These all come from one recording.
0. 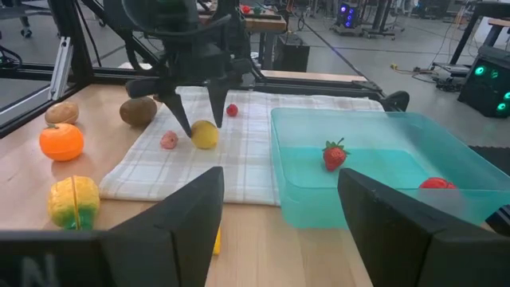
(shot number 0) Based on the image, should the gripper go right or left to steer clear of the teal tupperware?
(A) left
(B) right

A

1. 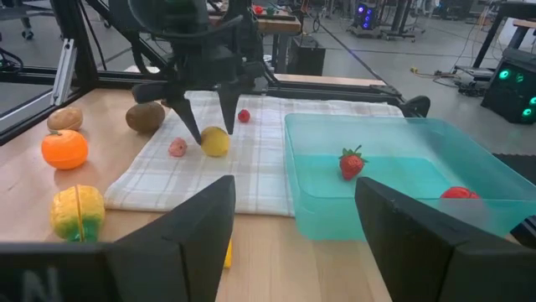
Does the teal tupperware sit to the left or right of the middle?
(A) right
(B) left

A

